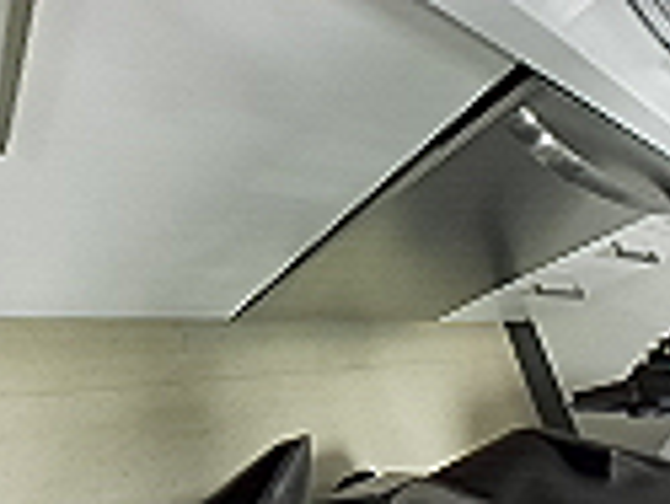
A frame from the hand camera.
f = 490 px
<question>From where the camera stands, is the surface at x=302, y=222 or the surface at x=361, y=436 closer?
[1] the surface at x=361, y=436
[2] the surface at x=302, y=222</question>
<answer>2</answer>
<question>Which one is more in the foreground, the surface at x=24, y=99 or the surface at x=469, y=324?
[1] the surface at x=24, y=99
[2] the surface at x=469, y=324</question>
<answer>1</answer>
<question>Depth estimate for the surface at x=168, y=442, please.
[1] 30 cm
[2] 53 cm
[3] 93 cm
[4] 166 cm</question>
<answer>3</answer>
<question>i need the depth for the surface at x=120, y=388
[1] 185 cm
[2] 47 cm
[3] 93 cm
[4] 368 cm</question>
<answer>3</answer>
<question>Can you estimate how far the surface at x=619, y=302 is from the surface at x=302, y=222?
[1] 116 cm
[2] 58 cm
[3] 82 cm
[4] 41 cm</question>
<answer>1</answer>
